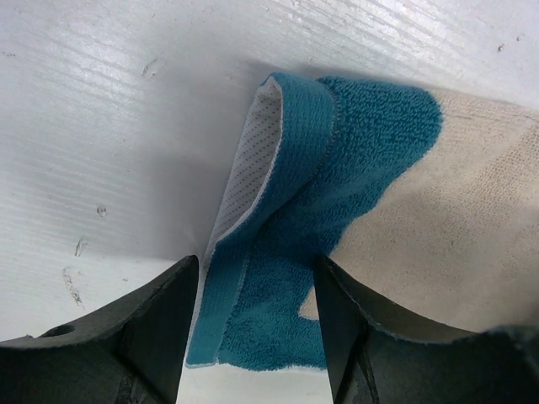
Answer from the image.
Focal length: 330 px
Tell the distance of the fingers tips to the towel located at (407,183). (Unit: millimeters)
73 millimeters away.
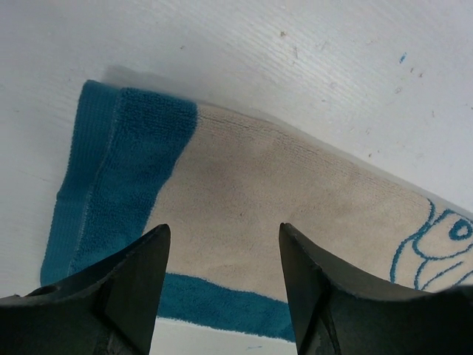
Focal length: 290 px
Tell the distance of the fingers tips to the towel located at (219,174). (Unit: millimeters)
50 millimeters away.
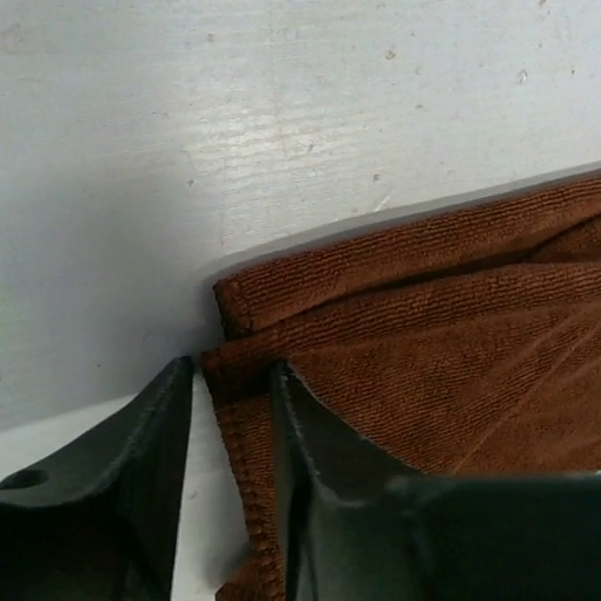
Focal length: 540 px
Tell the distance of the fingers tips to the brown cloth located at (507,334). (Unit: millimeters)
90 millimeters away.
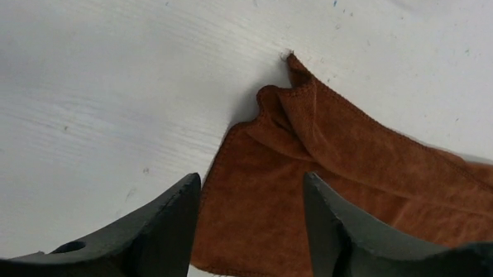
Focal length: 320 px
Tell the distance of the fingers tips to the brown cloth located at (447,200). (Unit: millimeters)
293 millimeters away.
